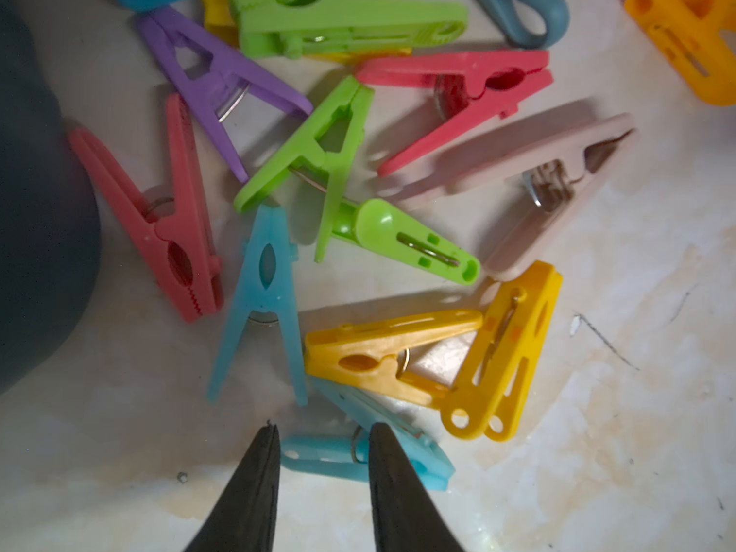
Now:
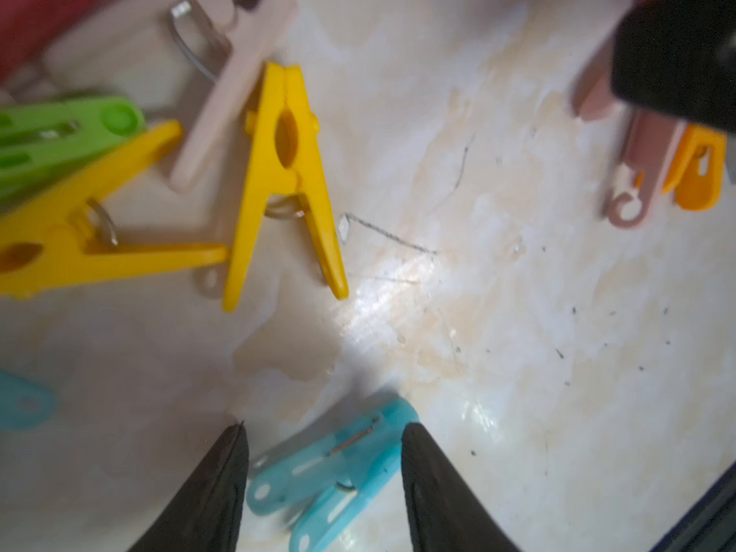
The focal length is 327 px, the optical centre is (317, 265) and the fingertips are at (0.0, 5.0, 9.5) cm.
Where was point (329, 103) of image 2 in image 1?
[596, 228]
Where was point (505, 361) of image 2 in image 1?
[669, 490]
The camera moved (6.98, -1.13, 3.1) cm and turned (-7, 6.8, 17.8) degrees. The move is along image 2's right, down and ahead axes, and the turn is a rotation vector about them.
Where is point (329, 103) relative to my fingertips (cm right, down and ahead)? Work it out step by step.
Same point in image 1: (596, 228)
Lens distortion: small
Corrected for the turn = (596, 228) rotated by (7, -6.8, -17.8) degrees = (515, 118)
Shift in x = 515 - 329 = 186 px
Pixels from centre = 515 - 317 = 198 px
Depth = (focal length * move right - pixels from centre * move ahead) / shift = (327 * 6.98 - 198 * 3.1) / 186 = (2282.46 - 613.8) / 186 = 1668.66 / 186 = 9.0 cm
Right of the camera ≈ 0.3 cm
Down from the camera ≈ -4.2 cm
From the fingertips = (right, down, depth) - fingertips = (0.3, -4.2, 9.0) - (0.0, 5.0, 9.5) = (0.3, -9.2, -0.5) cm
Between the fingers? no
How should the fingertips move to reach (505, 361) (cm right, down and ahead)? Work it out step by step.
Same point in image 1: (669, 490)
Lens distortion: small
Corrected for the turn = (669, 490) rotated by (7, -6.8, -17.8) degrees = (617, 324)
Shift in x = 617 - 505 = 112 px
Pixels from centre = 617 - 317 = 300 px
Depth = (focal length * move right - pixels from centre * move ahead) / shift = (327 * 6.98 - 300 * 3.1) / 112 = (2282.46 - 930) / 112 = 1352.46 / 112 = 12.1 cm
Right of the camera ≈ 7.0 cm
Down from the camera ≈ 3.4 cm
From the fingertips = (right, down, depth) - fingertips = (7.0, 3.4, 12.1) - (0.0, 5.0, 9.5) = (7.0, -1.6, 2.6) cm
Between the fingers? no
